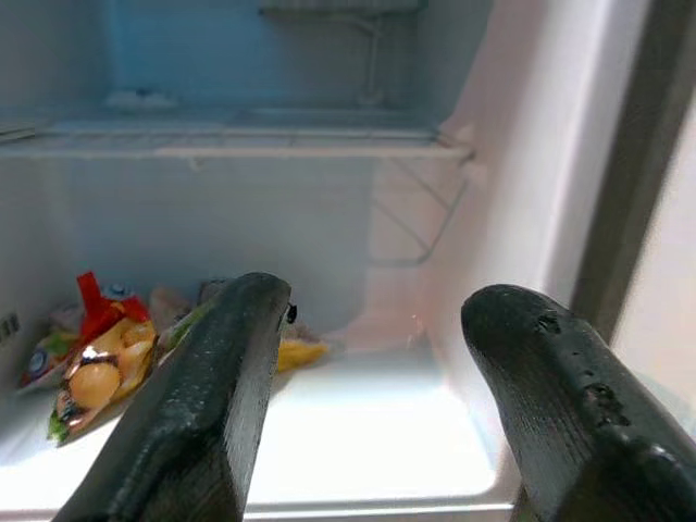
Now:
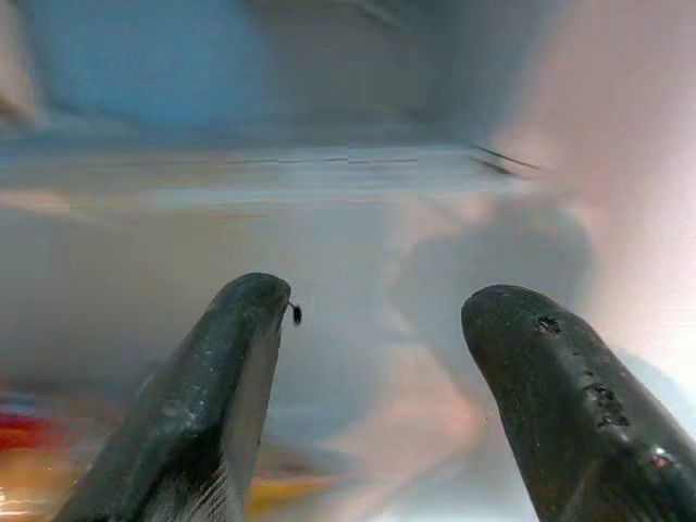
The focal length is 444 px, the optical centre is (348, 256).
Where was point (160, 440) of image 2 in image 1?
on the gripper
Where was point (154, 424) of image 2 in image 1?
on the gripper
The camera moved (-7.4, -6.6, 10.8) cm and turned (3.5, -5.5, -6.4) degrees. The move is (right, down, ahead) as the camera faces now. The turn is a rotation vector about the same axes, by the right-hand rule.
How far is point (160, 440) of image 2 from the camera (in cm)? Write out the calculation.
Match in image 1: it moves with the camera, so can't triangulate
Depth by eye ≈ 5.4 cm
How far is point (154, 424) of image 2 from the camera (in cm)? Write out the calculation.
Match in image 1: it moves with the camera, so can't triangulate
Depth by eye ≈ 5.6 cm
